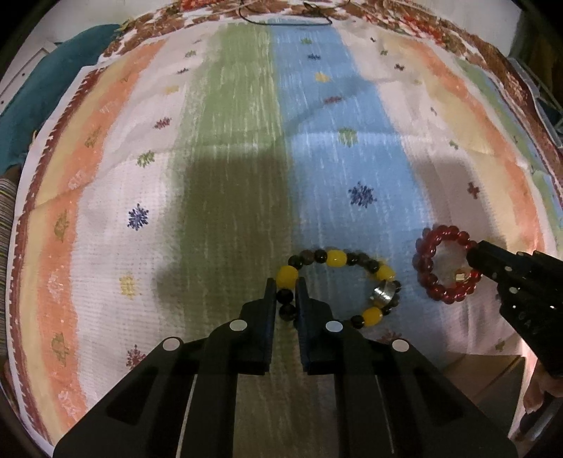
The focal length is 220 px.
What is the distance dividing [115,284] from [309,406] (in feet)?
0.563

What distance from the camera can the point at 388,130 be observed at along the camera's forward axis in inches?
7.26

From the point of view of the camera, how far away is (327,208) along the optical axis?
160mm

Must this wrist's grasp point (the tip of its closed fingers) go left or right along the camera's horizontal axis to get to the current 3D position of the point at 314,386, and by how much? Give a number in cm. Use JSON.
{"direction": "right", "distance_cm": 2.0}

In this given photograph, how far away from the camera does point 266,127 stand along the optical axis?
0.184 m

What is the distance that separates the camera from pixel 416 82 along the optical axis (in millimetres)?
216

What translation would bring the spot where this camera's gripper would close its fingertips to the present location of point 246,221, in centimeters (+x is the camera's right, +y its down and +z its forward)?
(-2.8, -4.3, 2.4)

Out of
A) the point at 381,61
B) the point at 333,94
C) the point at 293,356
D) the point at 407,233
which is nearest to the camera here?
the point at 293,356

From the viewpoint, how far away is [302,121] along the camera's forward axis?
187 mm

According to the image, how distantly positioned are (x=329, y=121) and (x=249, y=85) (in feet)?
0.346

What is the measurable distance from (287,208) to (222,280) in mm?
70

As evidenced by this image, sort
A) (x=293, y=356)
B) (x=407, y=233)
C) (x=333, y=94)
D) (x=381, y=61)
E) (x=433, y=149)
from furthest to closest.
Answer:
(x=381, y=61), (x=333, y=94), (x=433, y=149), (x=407, y=233), (x=293, y=356)

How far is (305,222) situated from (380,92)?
19.4cm

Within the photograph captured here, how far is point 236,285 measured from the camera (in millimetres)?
138

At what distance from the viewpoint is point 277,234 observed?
6.01 inches

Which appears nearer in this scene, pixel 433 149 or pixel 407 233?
pixel 407 233

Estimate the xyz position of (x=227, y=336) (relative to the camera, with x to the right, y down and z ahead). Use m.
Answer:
(-0.021, 0.037, 0.069)

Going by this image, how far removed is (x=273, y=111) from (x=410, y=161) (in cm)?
14.2

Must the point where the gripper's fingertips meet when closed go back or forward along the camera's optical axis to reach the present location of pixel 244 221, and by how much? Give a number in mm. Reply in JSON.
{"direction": "forward", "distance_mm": 24}

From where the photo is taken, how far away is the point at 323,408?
0.111 metres

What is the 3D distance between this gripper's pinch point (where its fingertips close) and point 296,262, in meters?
0.020

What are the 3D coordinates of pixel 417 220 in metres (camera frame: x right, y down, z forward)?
(0.111, -0.010, 0.157)

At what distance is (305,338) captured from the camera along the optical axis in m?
0.074

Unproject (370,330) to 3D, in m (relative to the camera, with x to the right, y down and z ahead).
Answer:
(0.059, 0.069, 0.132)

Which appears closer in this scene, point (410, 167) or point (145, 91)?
point (410, 167)

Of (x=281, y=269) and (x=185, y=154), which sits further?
(x=185, y=154)

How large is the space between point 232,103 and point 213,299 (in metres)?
0.190
